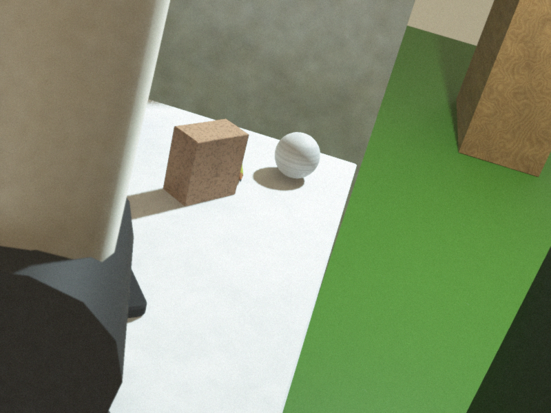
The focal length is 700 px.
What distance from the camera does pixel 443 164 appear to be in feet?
9.347

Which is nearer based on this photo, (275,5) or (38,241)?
(38,241)

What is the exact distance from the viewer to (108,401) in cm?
30.4

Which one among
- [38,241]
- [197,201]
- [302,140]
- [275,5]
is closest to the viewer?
[38,241]

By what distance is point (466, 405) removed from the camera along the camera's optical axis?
1602 millimetres

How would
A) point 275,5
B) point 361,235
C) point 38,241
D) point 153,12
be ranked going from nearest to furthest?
point 153,12 < point 38,241 < point 275,5 < point 361,235

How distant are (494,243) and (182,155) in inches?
71.83

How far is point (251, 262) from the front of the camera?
2.243 feet

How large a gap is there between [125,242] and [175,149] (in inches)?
15.57

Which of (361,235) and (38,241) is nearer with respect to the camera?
(38,241)

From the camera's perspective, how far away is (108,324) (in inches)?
11.33

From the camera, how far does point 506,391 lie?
945 millimetres

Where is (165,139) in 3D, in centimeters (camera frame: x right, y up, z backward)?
(-13.8, 8.5, -87.9)

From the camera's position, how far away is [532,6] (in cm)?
269.3

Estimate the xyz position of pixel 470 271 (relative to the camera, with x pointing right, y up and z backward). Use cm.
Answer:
(59.9, -20.0, -214.2)

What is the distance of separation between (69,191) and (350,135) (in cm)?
99.4

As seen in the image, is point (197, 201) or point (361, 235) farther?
point (361, 235)

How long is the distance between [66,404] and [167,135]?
61.4cm

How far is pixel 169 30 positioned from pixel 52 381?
101.1 centimetres

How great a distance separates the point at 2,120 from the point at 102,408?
133mm

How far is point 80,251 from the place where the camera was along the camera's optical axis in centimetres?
29.4

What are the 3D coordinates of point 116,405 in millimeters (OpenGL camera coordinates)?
(-111, -139, -489)

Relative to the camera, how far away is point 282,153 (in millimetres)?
839
